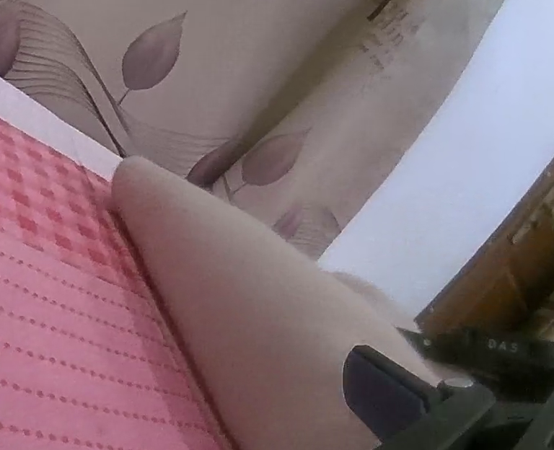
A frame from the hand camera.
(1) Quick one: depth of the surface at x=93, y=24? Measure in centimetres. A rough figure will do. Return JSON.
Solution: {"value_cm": 44}
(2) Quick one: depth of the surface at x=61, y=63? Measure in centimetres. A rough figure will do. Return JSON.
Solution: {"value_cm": 45}
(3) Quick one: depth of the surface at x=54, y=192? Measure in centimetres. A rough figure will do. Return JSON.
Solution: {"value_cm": 32}
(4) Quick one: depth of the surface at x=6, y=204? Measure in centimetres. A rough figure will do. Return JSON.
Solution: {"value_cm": 26}
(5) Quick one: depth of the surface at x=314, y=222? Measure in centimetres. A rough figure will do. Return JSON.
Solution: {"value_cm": 74}
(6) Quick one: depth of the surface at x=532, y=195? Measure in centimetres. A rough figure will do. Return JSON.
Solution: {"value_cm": 104}
